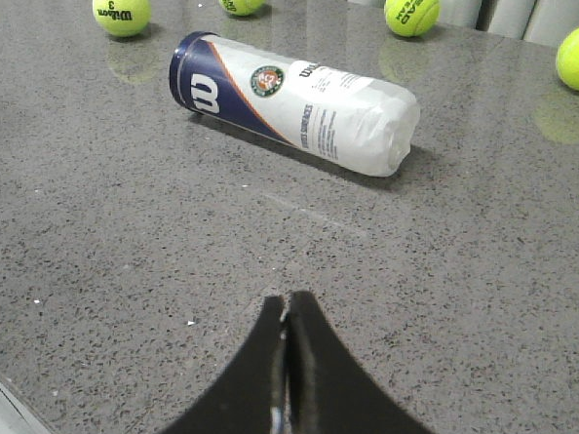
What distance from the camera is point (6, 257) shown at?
33.3cm

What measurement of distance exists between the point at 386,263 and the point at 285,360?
25.2 centimetres

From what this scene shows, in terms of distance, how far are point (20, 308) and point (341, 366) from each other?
0.933ft

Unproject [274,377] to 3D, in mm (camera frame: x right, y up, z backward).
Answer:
(-2, -26, -79)

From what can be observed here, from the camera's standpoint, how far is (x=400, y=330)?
0.959 ft

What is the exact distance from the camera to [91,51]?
1.878 ft

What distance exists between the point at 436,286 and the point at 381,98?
0.462 feet

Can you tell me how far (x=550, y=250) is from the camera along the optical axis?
34.0 cm

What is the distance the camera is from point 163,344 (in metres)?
0.285

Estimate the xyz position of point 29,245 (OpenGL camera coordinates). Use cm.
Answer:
(-18.4, -2.0, -34.3)

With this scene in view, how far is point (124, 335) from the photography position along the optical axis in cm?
29.0

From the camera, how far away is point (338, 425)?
6.5 centimetres

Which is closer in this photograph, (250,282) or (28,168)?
(250,282)

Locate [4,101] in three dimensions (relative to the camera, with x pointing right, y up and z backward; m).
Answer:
(-0.289, 0.117, -0.486)

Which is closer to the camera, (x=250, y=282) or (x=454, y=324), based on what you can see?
(x=454, y=324)

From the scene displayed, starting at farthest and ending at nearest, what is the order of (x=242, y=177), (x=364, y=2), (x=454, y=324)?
(x=364, y=2) > (x=242, y=177) > (x=454, y=324)

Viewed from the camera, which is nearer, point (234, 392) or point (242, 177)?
point (234, 392)

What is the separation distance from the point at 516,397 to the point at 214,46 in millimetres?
344

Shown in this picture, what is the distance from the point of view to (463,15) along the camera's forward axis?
628 millimetres

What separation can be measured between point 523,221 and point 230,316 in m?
0.227

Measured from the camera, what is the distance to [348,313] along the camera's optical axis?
0.300 m

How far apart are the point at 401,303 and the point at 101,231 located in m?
0.217

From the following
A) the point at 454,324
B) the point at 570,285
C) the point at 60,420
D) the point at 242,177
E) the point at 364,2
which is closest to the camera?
the point at 60,420
